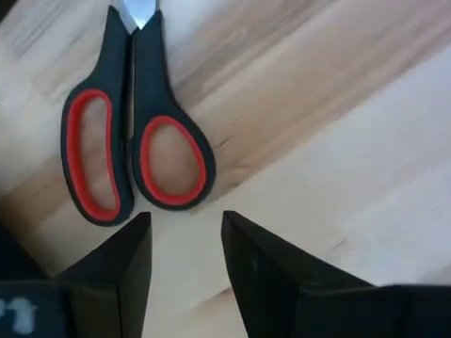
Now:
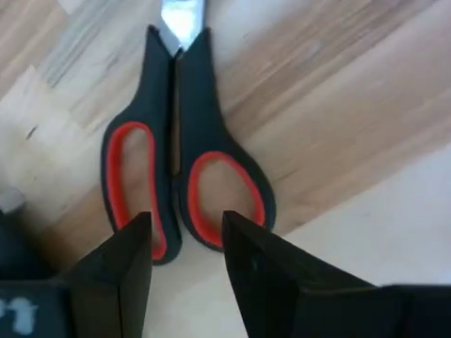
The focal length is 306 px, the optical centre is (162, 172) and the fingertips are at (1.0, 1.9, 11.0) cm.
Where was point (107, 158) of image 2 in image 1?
[68, 125]
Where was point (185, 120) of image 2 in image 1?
[140, 90]
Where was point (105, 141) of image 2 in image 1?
[66, 109]
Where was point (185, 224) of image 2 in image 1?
[138, 186]
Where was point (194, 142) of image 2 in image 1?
[147, 110]
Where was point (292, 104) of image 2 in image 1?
[228, 80]
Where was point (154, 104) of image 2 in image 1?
[113, 76]
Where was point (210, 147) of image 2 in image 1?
[160, 113]
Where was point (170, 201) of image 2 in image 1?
[125, 165]
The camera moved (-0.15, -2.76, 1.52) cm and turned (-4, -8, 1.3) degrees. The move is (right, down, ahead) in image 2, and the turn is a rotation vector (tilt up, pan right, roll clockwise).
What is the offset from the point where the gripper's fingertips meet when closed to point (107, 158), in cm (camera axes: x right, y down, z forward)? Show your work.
Match in image 1: (68, 125)
Lens distortion: small
Corrected for the turn = (68, 125) rotated by (4, 8, -1.3) degrees = (111, 106)
Shift in y = 106 - 158 = -52 px
Pixels from centre = 106 - 172 = -66 px
Depth = (focal length × move down - pixels from centre × move ahead) / shift = (306 × (-2.76) - (-66) × 1.52) / (-52) = (-844.56 - (-100.32)) / (-52) = -744.24 / (-52) = 14.3 cm
Right of the camera = (x - centre x) × depth / focal length = (107 - 162) × 14.3 / 306 = -2.6 cm
Down from the camera = (y - centre y) × depth / focal length = (158 - 172) × 14.3 / 306 = -0.7 cm
From the fingertips = (right, down, depth) - fingertips = (-2.6, -0.7, 14.3) - (1.0, 1.9, 11.0) = (-3.6, -2.6, 3.3) cm
Is that point where the fingertips would close? no
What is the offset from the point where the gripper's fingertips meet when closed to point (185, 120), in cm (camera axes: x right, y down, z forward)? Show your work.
Match in image 1: (140, 90)
Lens distortion: small
Corrected for the turn = (140, 90) rotated by (4, 8, -1.3) degrees = (181, 67)
Shift in y = 67 - 120 = -53 px
Pixels from centre = 67 - 172 = -105 px
Depth = (focal length × move down - pixels from centre × move ahead) / shift = (306 × (-2.76) - (-105) × 1.52) / (-53) = (-844.56 - (-159.6)) / (-53) = -684.96 / (-53) = 12.9 cm
Right of the camera = (x - centre x) × depth / focal length = (185 - 162) × 12.9 / 306 = 1.0 cm
Down from the camera = (y - centre y) × depth / focal length = (120 - 172) × 12.9 / 306 = -2.2 cm
From the fingertips = (right, down, depth) - fingertips = (1.0, -2.2, 12.9) - (1.0, 1.9, 11.0) = (0.0, -4.1, 1.9) cm
Is that point where the fingertips would close? no
